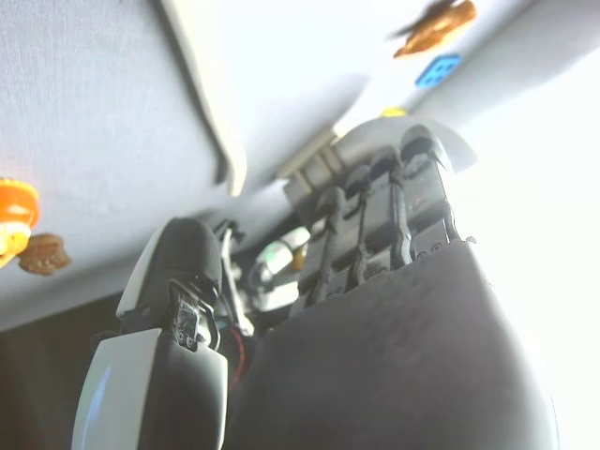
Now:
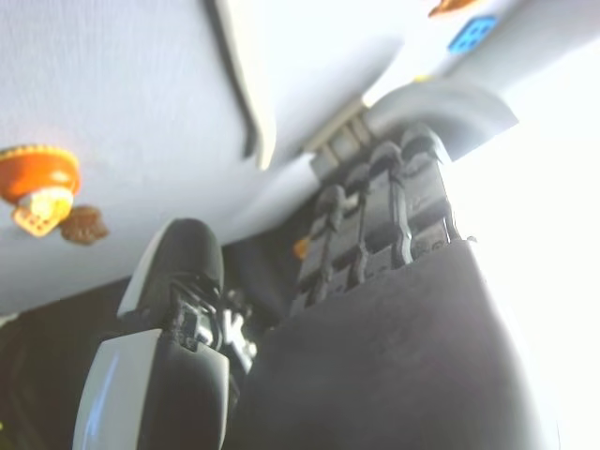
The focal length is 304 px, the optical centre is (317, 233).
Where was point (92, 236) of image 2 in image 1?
[52, 266]
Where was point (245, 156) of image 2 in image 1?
[216, 182]
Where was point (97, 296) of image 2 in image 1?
[58, 324]
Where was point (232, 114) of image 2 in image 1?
[201, 145]
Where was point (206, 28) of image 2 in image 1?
[173, 67]
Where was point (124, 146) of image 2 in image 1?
[87, 177]
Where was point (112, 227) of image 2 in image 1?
[75, 255]
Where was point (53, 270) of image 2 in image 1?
[10, 299]
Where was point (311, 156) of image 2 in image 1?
[284, 181]
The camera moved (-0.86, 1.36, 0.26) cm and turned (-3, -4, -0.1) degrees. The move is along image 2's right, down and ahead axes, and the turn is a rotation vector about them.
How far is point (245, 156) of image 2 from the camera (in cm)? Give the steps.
In image 1: (216, 182)
Lens distortion: small
Corrected for the turn = (216, 182) rotated by (3, 4, 0.1) degrees = (238, 167)
Shift in y = 167 - 156 = 11 px
Pixels from centre = 167 - 233 = -66 px
Depth = (focal length × move down - pixels from centre × move ahead) / shift = (304 × 1.36 - (-66) × 0.26) / 11 = (413.44 - (-17.16)) / 11 = 430.6 / 11 = 39.1 cm
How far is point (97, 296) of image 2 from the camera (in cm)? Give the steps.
In image 1: (58, 324)
Lens distortion: small
Corrected for the turn = (58, 324) rotated by (3, 4, 0.1) degrees = (96, 302)
Shift in y = 302 - 296 = 6 px, too small to triangulate
Depth by eye ≈ 61.7 cm
